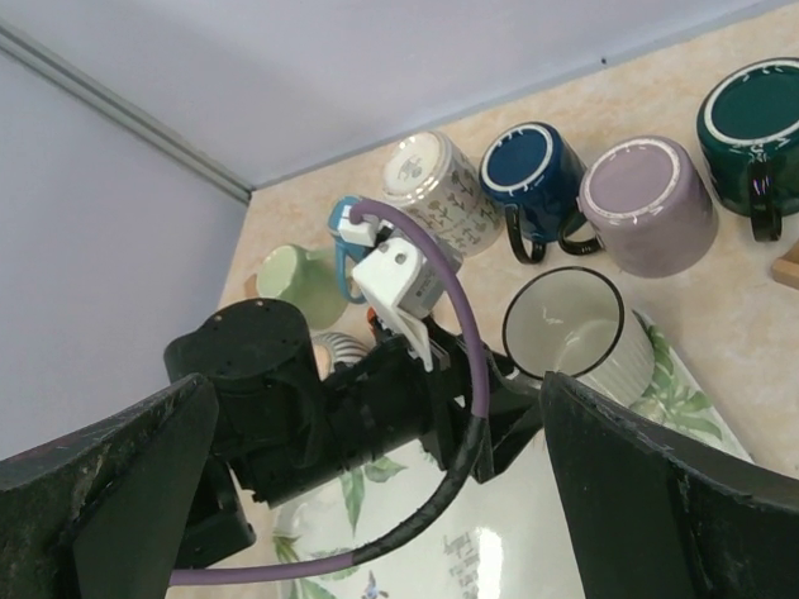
The straight-line distance between the gripper tips and the dark green ceramic mug at [769, 117] is 37.3 cm.
